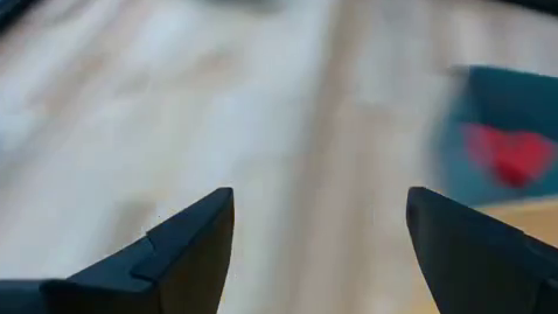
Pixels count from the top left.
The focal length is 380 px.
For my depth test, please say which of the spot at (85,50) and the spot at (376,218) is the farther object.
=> It's the spot at (85,50).
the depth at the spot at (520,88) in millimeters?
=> About 348mm from the camera.
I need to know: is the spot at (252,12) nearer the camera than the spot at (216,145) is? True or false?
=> False
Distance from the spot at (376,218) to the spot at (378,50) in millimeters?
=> I'd say 231mm.
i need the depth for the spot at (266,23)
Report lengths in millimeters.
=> About 455mm.
